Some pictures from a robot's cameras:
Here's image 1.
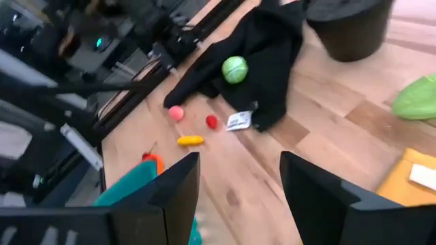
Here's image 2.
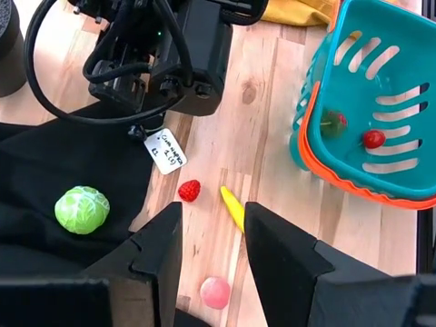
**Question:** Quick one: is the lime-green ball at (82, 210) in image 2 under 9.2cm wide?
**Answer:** Yep.

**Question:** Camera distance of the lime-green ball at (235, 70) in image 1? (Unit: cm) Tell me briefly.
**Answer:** 43.7cm or so.

